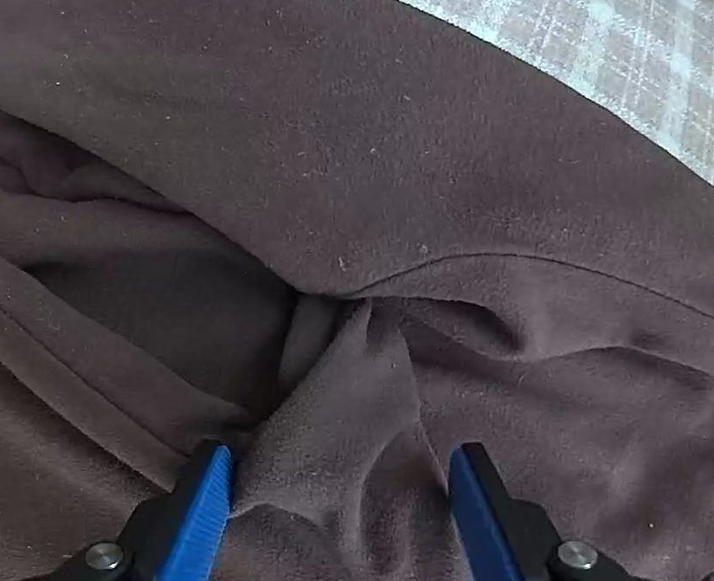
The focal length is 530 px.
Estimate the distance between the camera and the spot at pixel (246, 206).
0.126 m.
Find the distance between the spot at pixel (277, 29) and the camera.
0.136 m.
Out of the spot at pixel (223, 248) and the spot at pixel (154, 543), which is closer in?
The spot at pixel (154, 543).
